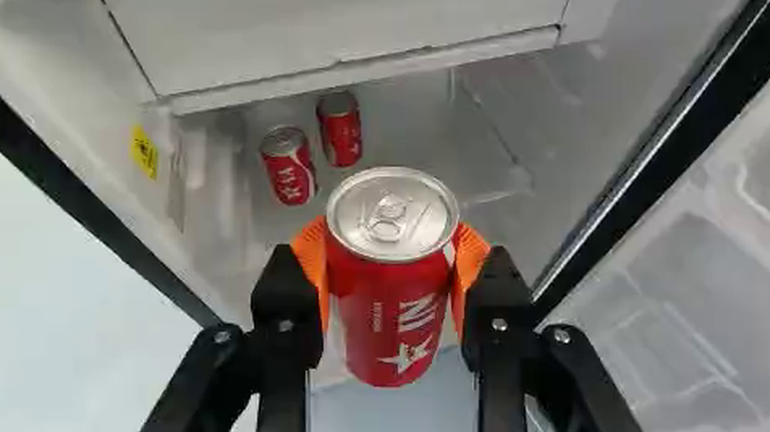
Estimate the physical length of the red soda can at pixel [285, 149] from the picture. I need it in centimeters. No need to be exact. 10cm.
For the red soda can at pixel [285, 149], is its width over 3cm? Yes.
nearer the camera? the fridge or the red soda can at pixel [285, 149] The fridge.
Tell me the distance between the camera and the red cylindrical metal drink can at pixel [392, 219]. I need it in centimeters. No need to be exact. 17cm.
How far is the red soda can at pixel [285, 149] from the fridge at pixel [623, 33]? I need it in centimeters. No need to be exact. 37cm.
